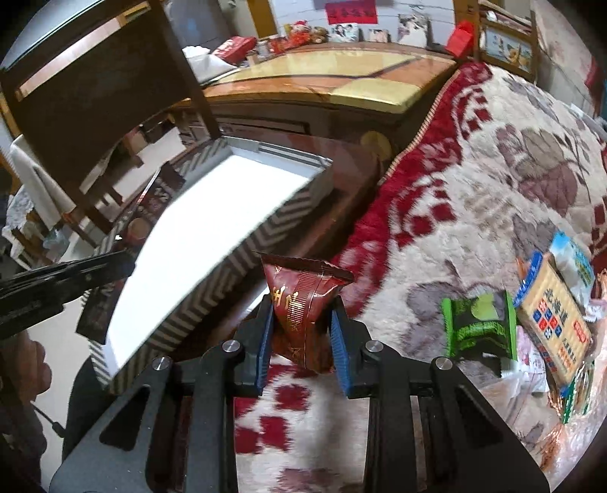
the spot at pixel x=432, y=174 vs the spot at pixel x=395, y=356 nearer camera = the spot at pixel x=395, y=356
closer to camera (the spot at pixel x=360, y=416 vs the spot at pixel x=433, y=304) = the spot at pixel x=360, y=416
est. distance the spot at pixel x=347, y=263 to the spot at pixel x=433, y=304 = 9 cm
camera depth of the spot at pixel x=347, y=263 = 22 cm
